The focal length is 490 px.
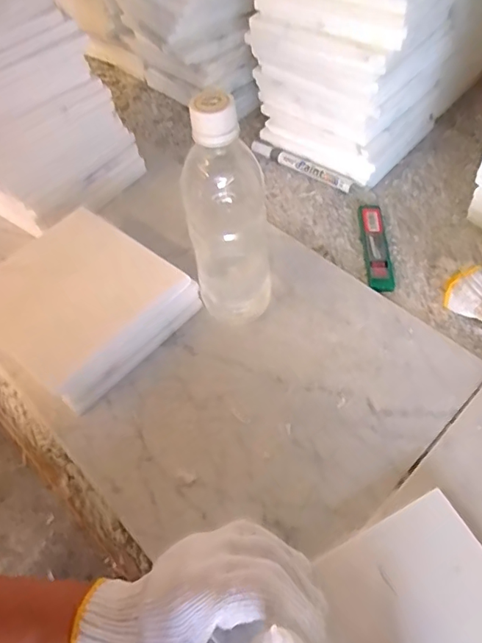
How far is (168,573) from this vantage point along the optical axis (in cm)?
29.2

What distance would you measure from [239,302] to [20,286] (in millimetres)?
200

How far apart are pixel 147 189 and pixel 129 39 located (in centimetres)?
27.0

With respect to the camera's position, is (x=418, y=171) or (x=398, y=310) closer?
(x=398, y=310)

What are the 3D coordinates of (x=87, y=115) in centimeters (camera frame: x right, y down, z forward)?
(-15.2, -20.3, 48.6)

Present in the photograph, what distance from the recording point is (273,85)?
0.564 m

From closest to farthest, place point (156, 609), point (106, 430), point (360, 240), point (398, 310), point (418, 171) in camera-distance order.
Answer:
point (156, 609) < point (106, 430) < point (398, 310) < point (360, 240) < point (418, 171)

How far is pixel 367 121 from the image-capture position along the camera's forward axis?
1.657ft

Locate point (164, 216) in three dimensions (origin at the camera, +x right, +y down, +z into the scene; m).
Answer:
(-0.084, -0.114, 0.538)

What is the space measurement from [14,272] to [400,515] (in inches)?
14.92

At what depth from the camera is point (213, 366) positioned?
0.439 m

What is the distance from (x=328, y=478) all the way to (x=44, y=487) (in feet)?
3.217

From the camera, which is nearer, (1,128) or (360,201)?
(1,128)

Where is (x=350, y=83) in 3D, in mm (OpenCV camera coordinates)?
(107, -233, 484)

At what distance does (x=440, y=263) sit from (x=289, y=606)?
1.192 ft

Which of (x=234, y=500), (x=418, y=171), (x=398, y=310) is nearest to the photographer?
(x=234, y=500)

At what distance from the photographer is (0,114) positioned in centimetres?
43.9

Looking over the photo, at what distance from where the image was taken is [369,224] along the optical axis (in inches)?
20.72

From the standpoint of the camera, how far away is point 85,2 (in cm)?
67.1

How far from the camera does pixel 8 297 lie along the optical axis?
44.9 cm

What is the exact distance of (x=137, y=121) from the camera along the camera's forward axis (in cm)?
69.0

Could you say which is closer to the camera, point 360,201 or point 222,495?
point 222,495

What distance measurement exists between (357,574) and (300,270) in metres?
0.274
